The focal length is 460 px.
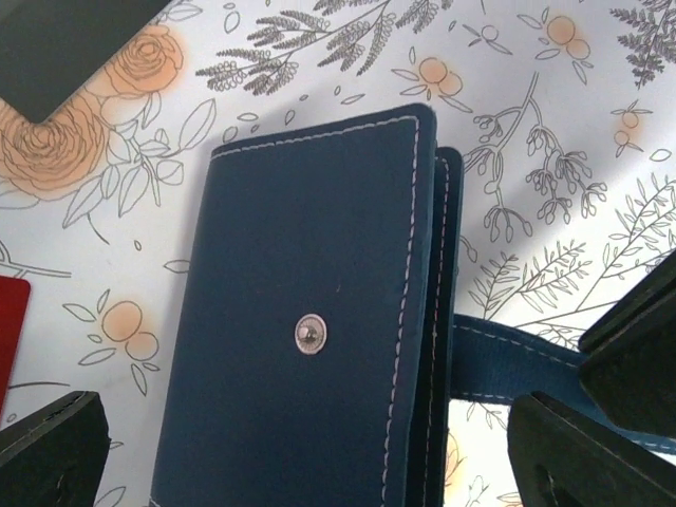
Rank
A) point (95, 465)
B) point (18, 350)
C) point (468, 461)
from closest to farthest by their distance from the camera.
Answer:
point (95, 465) → point (18, 350) → point (468, 461)

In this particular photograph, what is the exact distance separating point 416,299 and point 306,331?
0.03 meters

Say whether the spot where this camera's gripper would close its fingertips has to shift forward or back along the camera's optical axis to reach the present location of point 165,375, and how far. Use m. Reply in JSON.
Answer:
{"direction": "forward", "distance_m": 0.041}

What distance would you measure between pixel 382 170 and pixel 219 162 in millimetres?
54

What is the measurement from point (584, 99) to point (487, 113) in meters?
0.04

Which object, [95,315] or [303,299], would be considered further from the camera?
[95,315]

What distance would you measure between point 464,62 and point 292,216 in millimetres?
104

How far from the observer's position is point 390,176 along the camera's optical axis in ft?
0.34

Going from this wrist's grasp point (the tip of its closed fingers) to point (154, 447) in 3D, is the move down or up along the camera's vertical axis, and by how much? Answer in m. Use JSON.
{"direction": "down", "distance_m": 0.024}

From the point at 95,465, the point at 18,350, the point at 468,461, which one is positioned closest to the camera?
the point at 95,465

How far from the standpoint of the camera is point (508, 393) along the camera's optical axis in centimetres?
10.6

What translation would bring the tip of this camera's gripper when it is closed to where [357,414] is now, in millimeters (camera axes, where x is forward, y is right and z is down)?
(-1, 10, -1)

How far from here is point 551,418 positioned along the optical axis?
82mm

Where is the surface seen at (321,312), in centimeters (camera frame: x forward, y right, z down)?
(10.4, -0.4, 1.3)

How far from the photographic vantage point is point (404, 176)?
10.1cm

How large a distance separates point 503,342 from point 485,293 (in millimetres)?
57

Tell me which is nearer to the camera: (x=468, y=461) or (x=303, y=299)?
(x=303, y=299)

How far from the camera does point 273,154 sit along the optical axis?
12.2 cm

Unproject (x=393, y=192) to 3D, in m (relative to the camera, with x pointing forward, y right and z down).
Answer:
(0.102, 0.012, -0.013)

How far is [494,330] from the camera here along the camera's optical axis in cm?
10.7

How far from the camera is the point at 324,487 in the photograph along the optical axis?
9.5 cm

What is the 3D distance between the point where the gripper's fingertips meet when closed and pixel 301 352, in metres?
0.01

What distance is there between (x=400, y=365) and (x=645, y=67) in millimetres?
174

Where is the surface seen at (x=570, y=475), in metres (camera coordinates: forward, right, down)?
(0.077, 0.038, 0.036)

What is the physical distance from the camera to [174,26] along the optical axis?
154 mm

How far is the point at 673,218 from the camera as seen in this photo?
0.18m

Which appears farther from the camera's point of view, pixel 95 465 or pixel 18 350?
pixel 18 350
